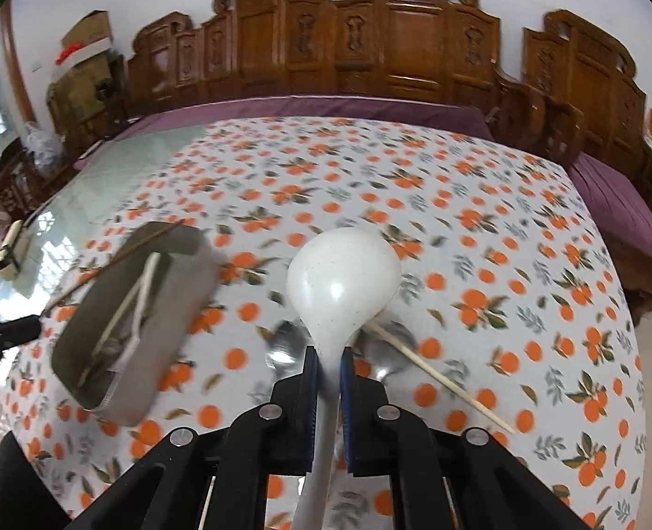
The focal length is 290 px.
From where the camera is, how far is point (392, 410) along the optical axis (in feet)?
0.250

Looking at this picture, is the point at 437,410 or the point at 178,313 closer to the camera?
the point at 437,410

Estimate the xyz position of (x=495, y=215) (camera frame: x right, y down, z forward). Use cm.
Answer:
(23.2, -7.1, 34.0)

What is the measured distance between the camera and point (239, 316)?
0.870ft

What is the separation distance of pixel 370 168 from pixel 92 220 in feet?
1.801

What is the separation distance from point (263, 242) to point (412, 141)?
0.353 m

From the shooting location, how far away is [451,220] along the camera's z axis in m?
0.335

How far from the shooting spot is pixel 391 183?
39.3cm

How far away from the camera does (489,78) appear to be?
831mm

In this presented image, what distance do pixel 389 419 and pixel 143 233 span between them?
33.9 centimetres

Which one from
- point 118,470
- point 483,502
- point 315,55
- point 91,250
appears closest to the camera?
point 483,502

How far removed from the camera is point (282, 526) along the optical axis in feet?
0.459

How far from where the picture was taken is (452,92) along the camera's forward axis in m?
0.926

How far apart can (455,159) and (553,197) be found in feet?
0.631

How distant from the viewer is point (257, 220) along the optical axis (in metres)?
0.357

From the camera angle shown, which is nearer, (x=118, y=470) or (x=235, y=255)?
(x=118, y=470)

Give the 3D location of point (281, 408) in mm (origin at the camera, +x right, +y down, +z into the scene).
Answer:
(-13, 43, 78)

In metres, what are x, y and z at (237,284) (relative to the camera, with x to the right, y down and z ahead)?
(-0.093, 0.020, 0.291)

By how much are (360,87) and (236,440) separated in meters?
1.277

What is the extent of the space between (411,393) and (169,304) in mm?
218

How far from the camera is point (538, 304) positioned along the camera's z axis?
0.245 m

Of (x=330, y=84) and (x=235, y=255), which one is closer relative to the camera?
(x=235, y=255)

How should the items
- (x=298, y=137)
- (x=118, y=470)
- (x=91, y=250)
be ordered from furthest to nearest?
(x=298, y=137)
(x=91, y=250)
(x=118, y=470)
